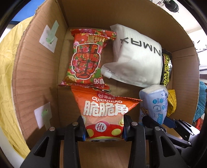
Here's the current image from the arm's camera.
1. Give the depth of the cardboard box at column 36, row 72 relative to the camera.
7.0 cm
2. How much distance lies between the point at column 77, row 54 and the point at column 133, row 58, point to point?
8.3 cm
3. is the orange snack bag at column 103, row 113 further away than 3 cm from cam
Yes or no?
yes
4. Distance of the red flowered snack bag at column 86, row 58 from camera < 30 cm? Yes or no?
yes
5. I'd like to know which is nearer the camera: the point at column 120, row 82 or the point at column 76, row 44.
the point at column 76, row 44
